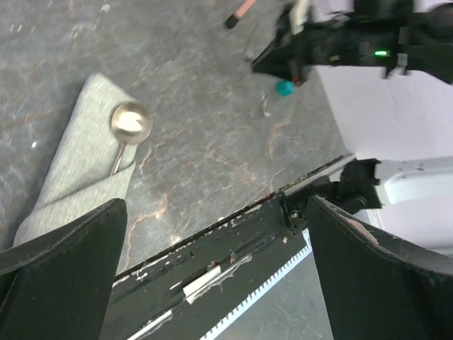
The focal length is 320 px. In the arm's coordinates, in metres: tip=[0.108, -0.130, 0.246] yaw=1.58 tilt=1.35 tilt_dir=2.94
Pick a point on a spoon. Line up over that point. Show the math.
Spoon: at (131, 116)
Where the gripper would land: (57, 251)
Gap right in the picture ≈ 0.048 m
Gap up in the picture ≈ 0.158 m
Picture right, in the arm's axes = (cos(yaw), sin(yaw)) = (cos(1.58), sin(1.58)) = (-0.009, 1.000)
Picture up, in the arm's axes = (-sin(yaw), cos(yaw)) = (-1.000, -0.009)
Move = gap right * picture right + gap up * picture up = 0.048 * (-0.009, 1.000) + 0.158 * (-1.000, -0.009) = (-0.158, 0.047) m
Target = tip + move = (0.108, -0.130) + (-0.158, 0.047) = (-0.050, -0.083) m
Distance to move = sqrt((-0.158)^2 + 0.047^2) = 0.165 m
Already lined up (within 0.02 m)? 0.165 >= 0.02, so no
